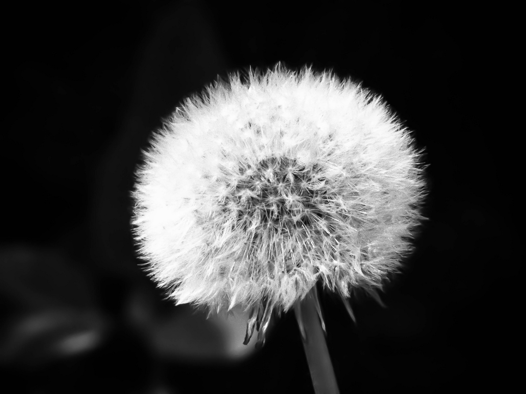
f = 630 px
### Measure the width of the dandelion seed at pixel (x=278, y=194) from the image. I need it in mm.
44 millimetres

